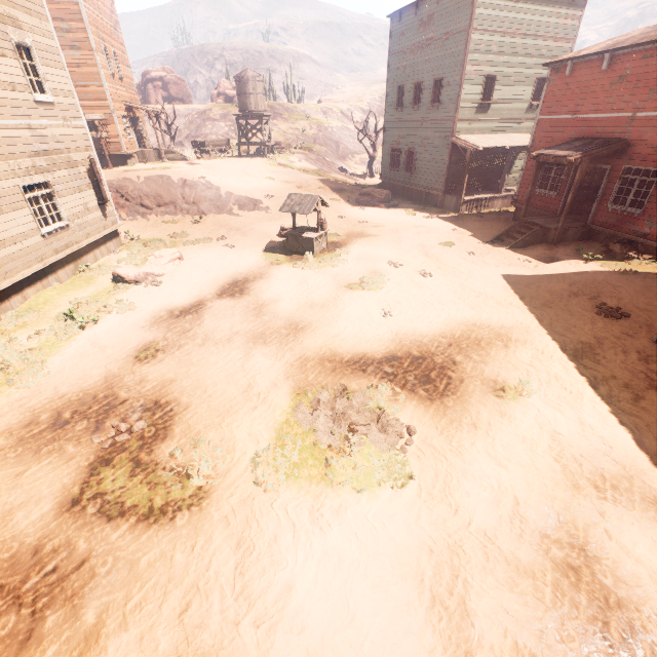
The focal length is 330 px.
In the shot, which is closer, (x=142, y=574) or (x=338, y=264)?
(x=142, y=574)

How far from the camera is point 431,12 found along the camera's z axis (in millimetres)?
19109

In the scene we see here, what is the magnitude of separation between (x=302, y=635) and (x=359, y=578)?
868 millimetres

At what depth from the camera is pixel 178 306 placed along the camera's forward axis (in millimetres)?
10398

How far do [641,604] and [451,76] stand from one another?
23.4 meters

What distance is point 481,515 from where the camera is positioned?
4703 mm

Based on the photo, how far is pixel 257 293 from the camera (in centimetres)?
1116

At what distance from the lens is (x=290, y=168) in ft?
99.6

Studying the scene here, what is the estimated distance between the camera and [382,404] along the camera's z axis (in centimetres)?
644

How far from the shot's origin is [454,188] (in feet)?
69.4

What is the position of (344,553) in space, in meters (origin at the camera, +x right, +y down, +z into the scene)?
(0.21, 2.97, 4.33)

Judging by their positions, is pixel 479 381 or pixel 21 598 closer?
pixel 21 598

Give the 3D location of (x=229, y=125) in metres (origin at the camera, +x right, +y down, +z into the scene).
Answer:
(-12.33, -25.23, 40.88)

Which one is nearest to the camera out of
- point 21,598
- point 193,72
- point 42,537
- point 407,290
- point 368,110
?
point 21,598

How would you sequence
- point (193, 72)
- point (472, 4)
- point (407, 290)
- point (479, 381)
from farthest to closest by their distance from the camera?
point (193, 72) > point (472, 4) > point (407, 290) > point (479, 381)

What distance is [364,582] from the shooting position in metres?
4.04

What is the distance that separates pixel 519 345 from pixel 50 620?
9.61 m

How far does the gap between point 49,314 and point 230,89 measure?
51.7m

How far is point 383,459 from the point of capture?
18.0 ft

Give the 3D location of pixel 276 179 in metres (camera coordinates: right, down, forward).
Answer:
(-4.12, -11.87, 26.11)

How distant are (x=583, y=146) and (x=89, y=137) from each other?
1999 cm

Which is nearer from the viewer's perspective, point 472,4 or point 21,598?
point 21,598

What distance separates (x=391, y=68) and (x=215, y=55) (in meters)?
63.5
